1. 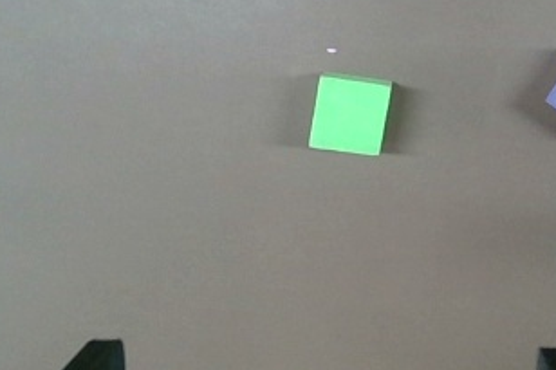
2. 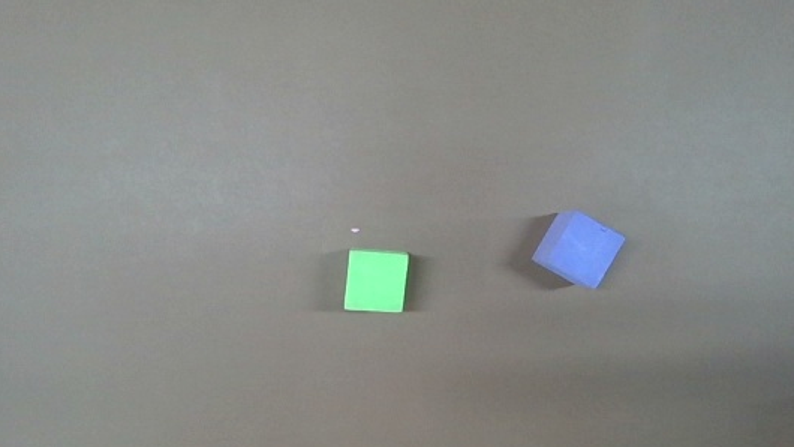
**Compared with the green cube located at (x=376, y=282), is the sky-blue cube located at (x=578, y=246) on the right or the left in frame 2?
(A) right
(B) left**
A

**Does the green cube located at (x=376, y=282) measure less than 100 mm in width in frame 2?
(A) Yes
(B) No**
A

